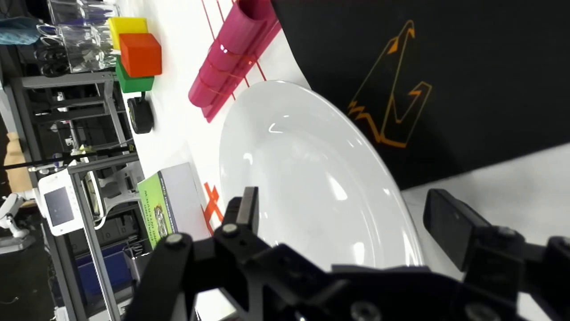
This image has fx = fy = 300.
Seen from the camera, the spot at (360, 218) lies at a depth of 203 millimetres.
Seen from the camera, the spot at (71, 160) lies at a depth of 1857 millimetres.
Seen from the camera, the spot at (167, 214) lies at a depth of 508 millimetres.
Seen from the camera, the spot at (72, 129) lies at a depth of 4120 millimetres.
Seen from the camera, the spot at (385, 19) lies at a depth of 162 millimetres.
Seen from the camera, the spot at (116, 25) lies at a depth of 496 millimetres.
